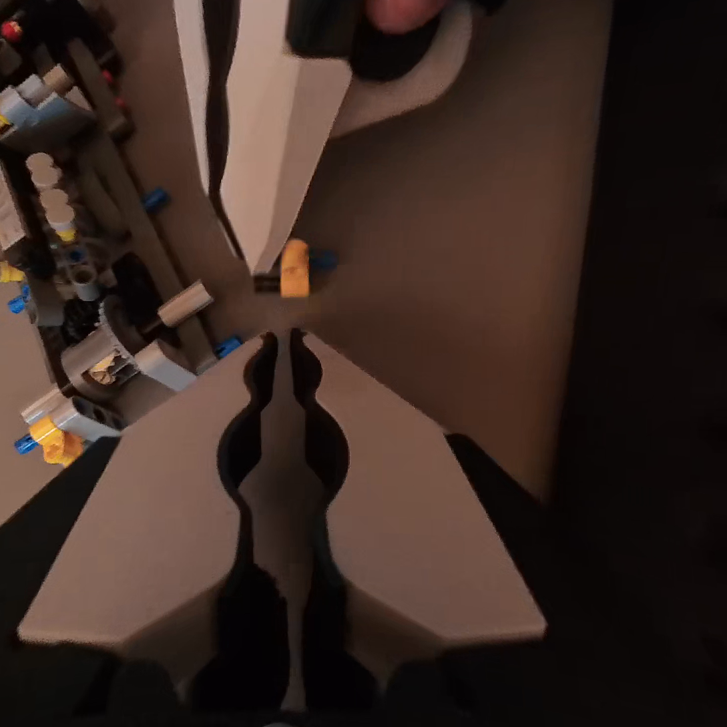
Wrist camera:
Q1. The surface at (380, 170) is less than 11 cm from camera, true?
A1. nope

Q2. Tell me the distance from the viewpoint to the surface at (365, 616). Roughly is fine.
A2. 7 cm

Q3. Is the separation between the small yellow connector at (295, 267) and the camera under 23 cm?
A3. yep

